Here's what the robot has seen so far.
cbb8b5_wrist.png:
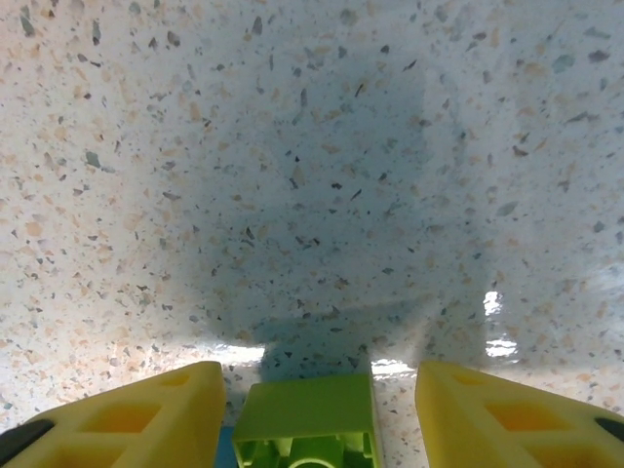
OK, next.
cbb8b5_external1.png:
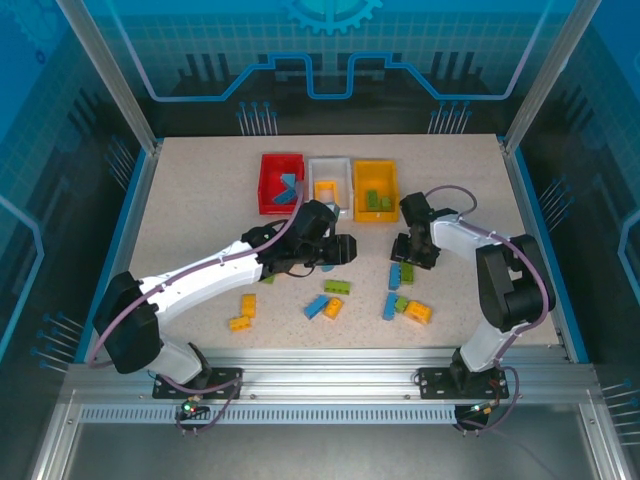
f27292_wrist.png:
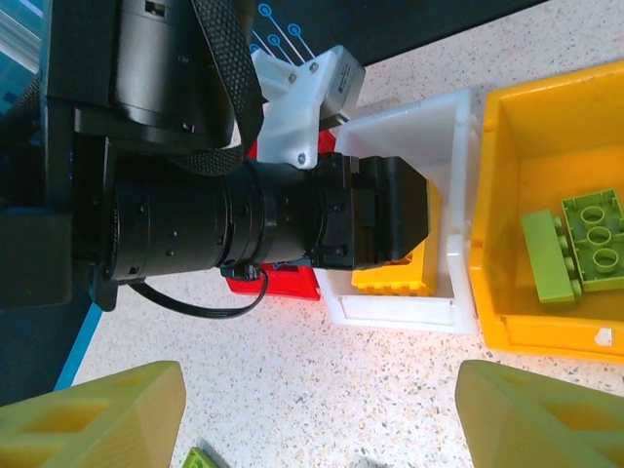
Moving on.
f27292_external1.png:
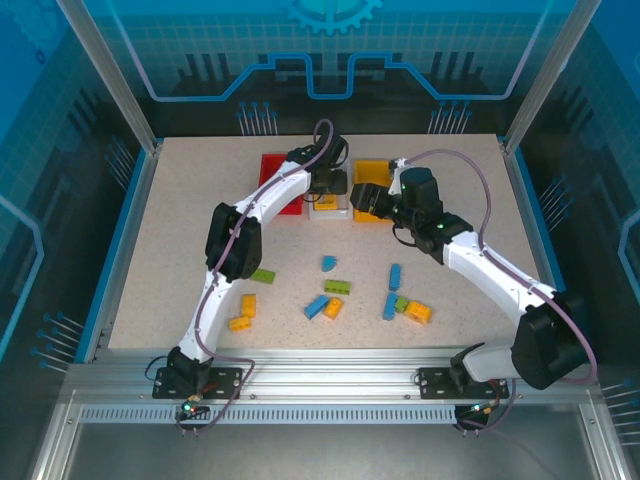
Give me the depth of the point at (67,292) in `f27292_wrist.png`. The camera is 5.2in from the point at (67,292) in `f27292_wrist.png`.
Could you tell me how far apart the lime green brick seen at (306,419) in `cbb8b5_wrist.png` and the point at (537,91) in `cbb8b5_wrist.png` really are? About 3.4in apart.
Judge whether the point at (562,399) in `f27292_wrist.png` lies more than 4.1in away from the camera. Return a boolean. false
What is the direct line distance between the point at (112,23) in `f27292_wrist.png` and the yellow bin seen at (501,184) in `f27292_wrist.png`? Roughly 9.7in in a straight line.
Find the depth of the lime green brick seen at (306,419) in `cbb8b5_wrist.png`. Looks like 3.4in.
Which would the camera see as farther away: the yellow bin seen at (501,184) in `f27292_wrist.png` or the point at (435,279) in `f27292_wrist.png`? The point at (435,279) in `f27292_wrist.png` is the more distant one.
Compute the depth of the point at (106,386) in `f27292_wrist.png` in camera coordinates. Maybe 3.0in.
